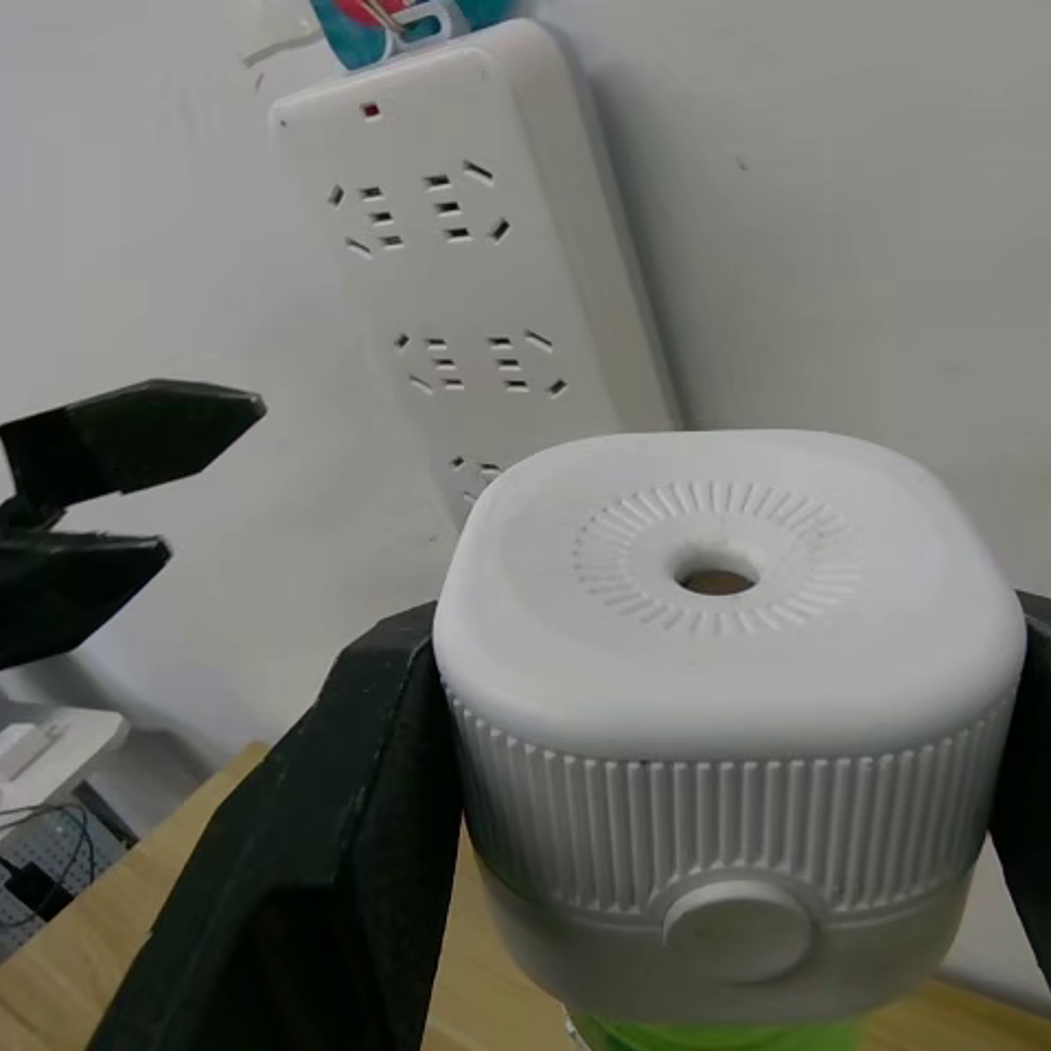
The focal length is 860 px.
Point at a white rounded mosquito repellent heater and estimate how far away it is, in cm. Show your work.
Position in the image: (730, 655)
Endpoints: (458, 728), (1006, 728)
Span in pixels = 1006 - 458 = 548 px
Physical span ≈ 4.7 cm
Depth = focal length · physical span / span in pixels = 860 · 4.7 / 548 = 7.4 cm
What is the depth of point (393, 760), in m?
0.068
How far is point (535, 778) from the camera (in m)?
0.071
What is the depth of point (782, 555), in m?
0.090
